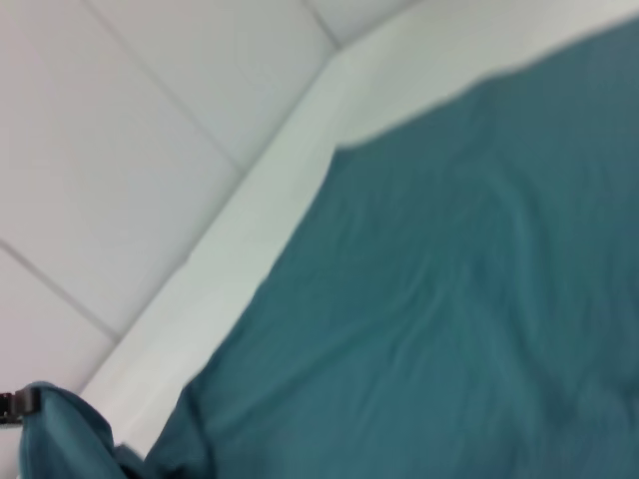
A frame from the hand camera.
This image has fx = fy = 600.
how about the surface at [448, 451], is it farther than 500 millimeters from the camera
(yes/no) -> no
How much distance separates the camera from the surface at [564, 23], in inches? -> 25.9
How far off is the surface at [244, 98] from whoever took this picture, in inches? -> 46.6
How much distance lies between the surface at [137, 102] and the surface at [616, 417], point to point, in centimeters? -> 93.4
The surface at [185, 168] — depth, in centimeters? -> 109.2
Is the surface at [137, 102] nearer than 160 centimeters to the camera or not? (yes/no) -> yes
